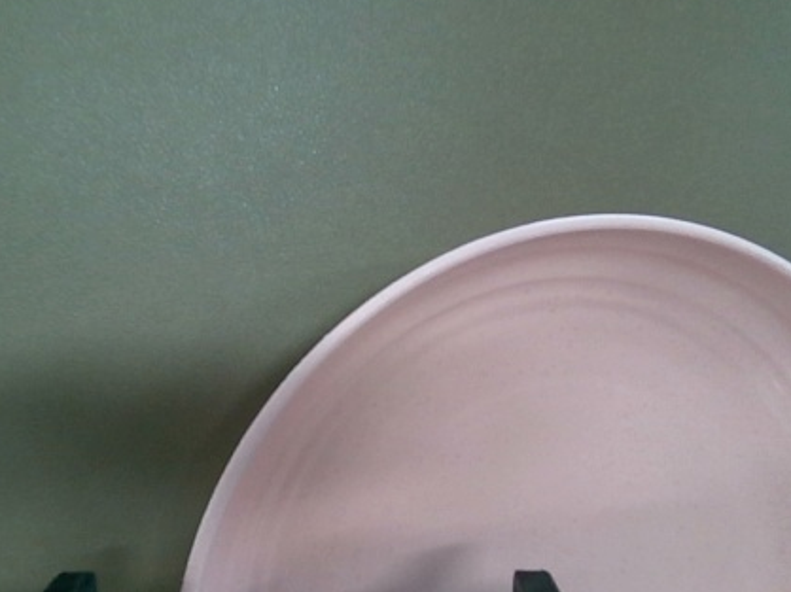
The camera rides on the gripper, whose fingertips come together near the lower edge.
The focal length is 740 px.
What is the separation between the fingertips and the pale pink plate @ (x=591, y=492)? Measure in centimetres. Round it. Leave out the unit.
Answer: 8
